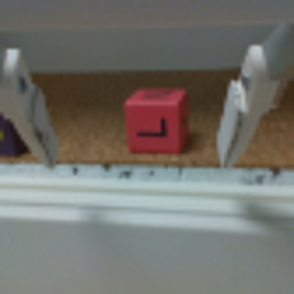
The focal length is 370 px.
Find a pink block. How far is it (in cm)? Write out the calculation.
Location: (155, 124)
Opposite edges: (127, 120), (187, 120)
Apparent size = 187 − 127 = 60 px
Real size ≈ 3.8 cm
Distance = focal length × real size ÷ apparent size = 370 × 3.8 ÷ 60 = 23.4 cm
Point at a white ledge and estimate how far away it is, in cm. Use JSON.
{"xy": [141, 197], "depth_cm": 21.6}
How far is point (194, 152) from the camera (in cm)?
24.4
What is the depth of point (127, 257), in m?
0.19
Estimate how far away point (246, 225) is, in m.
0.19
